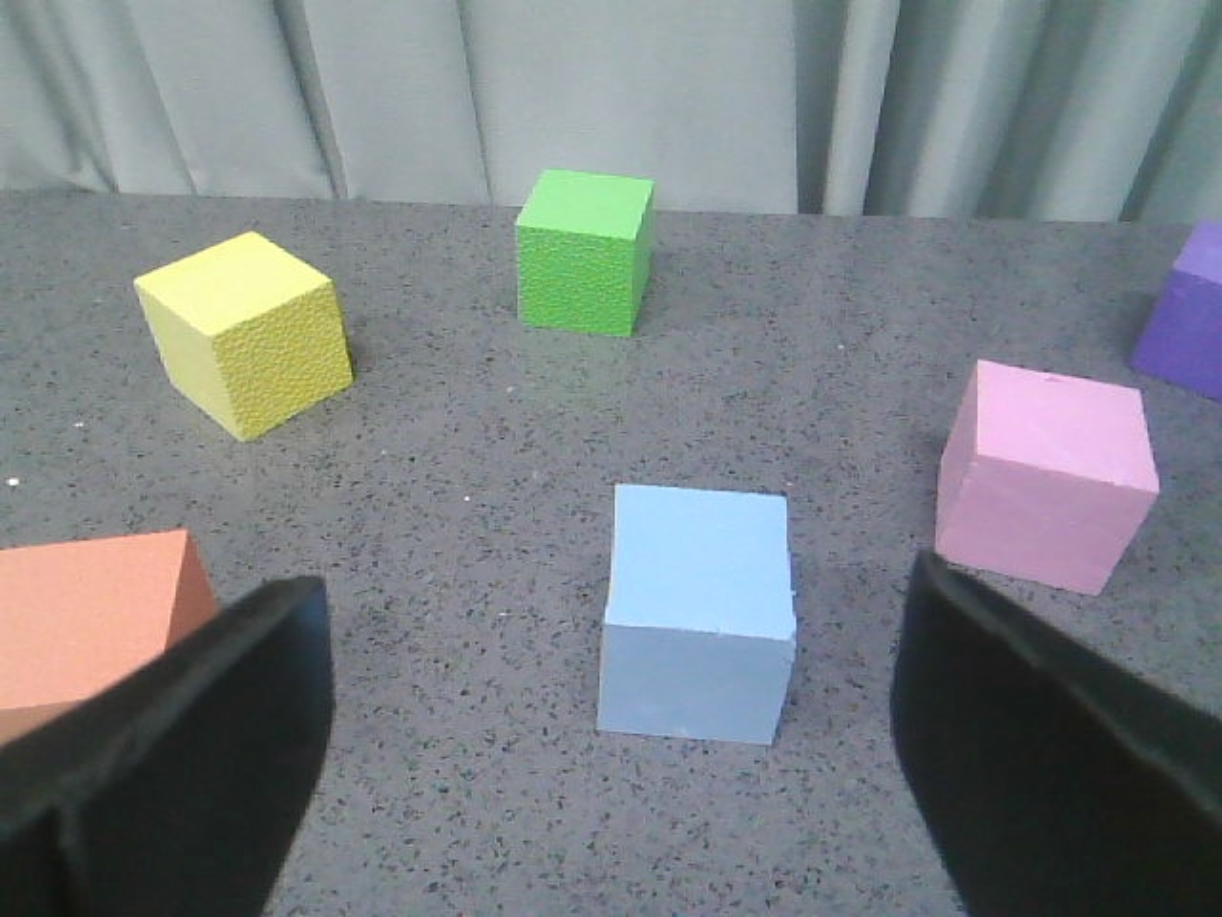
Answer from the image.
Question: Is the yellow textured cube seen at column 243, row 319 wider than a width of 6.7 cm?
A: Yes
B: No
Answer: A: Yes

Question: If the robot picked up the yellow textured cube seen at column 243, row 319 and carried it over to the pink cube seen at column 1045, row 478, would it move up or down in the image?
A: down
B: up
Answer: A: down

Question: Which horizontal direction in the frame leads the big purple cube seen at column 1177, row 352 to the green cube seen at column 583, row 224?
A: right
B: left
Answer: B: left

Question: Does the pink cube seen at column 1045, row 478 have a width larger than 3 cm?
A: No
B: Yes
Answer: B: Yes

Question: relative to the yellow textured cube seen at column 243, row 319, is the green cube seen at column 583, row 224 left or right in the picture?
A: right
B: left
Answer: A: right

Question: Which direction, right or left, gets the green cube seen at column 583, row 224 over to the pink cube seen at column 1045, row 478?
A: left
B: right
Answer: B: right

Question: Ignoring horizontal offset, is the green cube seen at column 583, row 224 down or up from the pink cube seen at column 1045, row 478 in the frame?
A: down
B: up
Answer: B: up

